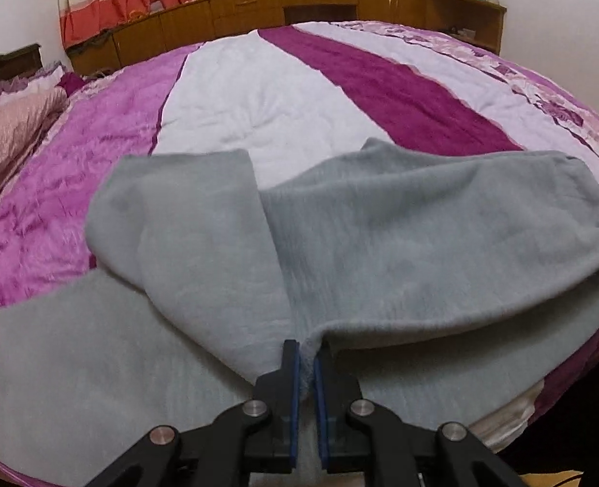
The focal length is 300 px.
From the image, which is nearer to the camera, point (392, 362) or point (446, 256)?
point (392, 362)

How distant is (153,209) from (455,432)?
202 millimetres

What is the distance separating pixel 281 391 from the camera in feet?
0.267

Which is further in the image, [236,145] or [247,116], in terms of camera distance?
[247,116]

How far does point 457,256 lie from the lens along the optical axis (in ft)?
0.532

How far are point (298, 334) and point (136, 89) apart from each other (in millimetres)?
802

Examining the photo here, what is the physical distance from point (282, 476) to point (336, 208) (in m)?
0.149

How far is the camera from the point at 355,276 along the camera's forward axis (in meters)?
0.158

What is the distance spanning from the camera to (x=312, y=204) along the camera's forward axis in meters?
0.183

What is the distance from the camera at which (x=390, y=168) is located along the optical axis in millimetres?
222

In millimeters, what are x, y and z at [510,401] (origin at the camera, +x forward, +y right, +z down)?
(111, 113, 80)

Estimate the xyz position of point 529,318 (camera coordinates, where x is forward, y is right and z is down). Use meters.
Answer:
(0.134, 0.138, 0.041)

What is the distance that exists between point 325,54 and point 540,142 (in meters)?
0.501

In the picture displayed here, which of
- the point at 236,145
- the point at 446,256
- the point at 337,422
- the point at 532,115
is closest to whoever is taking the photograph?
the point at 337,422

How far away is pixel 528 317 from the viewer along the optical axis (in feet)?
0.444

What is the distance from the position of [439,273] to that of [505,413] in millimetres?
93

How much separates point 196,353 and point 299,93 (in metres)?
0.390

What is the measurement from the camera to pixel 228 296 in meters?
0.148

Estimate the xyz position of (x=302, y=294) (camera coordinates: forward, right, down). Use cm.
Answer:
(15.2, 0.2, 2.6)

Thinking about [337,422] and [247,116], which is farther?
[247,116]

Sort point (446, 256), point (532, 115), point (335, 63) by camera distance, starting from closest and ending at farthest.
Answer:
point (446, 256), point (532, 115), point (335, 63)

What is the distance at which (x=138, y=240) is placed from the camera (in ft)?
0.577

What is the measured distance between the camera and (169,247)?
16.8 cm
